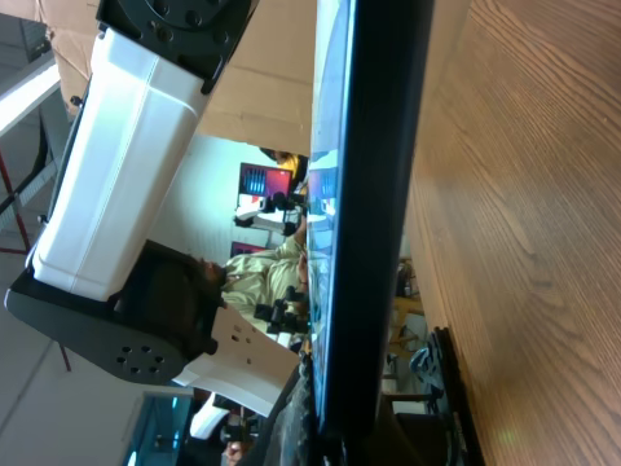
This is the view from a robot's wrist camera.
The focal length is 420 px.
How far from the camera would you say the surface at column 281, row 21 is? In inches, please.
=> From where the picture was taken, the surface at column 281, row 21 is about 29.2 in away.
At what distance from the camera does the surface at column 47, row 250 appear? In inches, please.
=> Along the camera's viewing axis, the surface at column 47, row 250 is 10.5 in out.
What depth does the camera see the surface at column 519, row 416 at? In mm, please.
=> The range from the camera to the surface at column 519, row 416 is 401 mm.
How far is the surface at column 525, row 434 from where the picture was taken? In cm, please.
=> Seen from the camera, the surface at column 525, row 434 lies at a depth of 38.6 cm.
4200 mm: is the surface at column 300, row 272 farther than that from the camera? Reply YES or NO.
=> NO
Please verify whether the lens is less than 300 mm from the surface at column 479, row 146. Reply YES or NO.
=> NO
